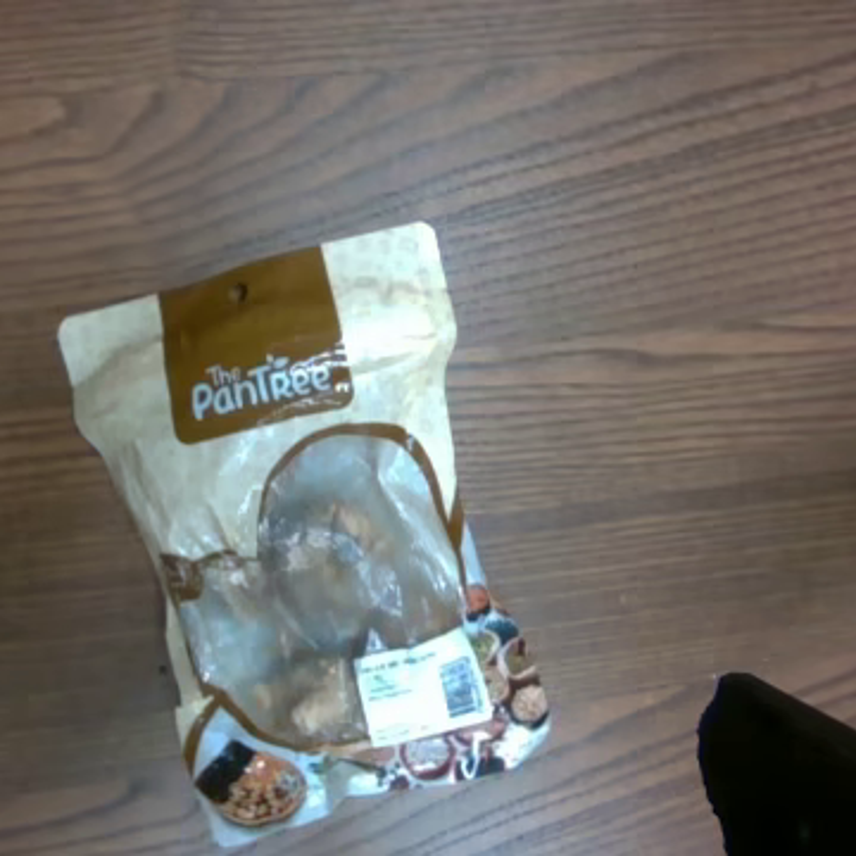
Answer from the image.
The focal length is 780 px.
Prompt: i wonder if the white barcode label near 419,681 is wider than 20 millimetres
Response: Yep

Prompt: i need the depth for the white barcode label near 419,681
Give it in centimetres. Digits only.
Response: 30.1

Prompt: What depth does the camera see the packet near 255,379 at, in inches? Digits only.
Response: 11.5

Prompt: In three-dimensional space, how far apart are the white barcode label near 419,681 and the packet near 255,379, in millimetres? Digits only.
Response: 133

